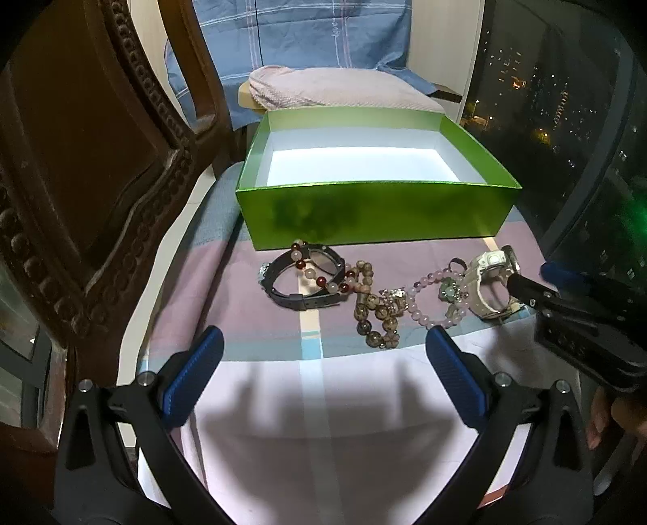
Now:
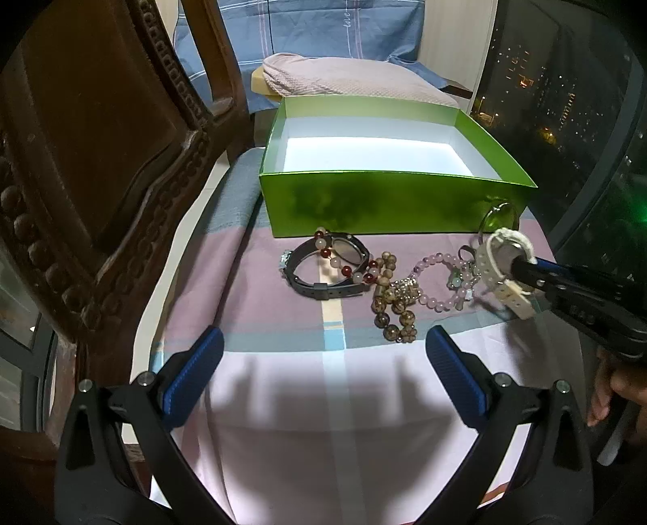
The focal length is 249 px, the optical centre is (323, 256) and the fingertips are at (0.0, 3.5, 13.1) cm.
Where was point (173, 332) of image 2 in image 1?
[158, 341]
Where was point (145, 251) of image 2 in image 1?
[130, 266]
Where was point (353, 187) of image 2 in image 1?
[333, 198]
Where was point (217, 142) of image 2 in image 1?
[200, 159]
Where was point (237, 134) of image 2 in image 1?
[223, 148]
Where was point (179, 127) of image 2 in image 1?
[160, 147]
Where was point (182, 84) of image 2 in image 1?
[162, 105]
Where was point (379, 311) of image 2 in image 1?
[361, 318]
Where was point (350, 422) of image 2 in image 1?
[329, 428]
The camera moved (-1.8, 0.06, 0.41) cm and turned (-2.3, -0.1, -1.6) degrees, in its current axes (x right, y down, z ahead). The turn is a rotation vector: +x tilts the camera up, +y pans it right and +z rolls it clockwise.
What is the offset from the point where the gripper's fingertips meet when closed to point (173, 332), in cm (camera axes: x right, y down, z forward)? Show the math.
In image 1: (158, 341)
Lens distortion: too large to triangulate
Depth by eye ~ 13.6 cm
Right of the camera ~ -9.8 cm
Down from the camera ~ 5.0 cm
From the fingertips = (right, down, depth) - fingertips = (-9.8, 5.0, 13.6) - (0.0, 3.5, 13.1) = (-9.8, 1.5, 0.5) cm
Between the fingers? no
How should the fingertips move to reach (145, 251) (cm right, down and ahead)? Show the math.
In image 1: (130, 266)
Lens distortion: too large to triangulate
Depth by eye ~ 12.1 cm
Right of the camera ~ -10.6 cm
Down from the camera ~ -0.2 cm
From the fingertips = (right, down, depth) - fingertips = (-10.6, -0.2, 12.1) - (0.0, 3.5, 13.1) = (-10.6, -3.7, -1.0) cm
Between the fingers? no
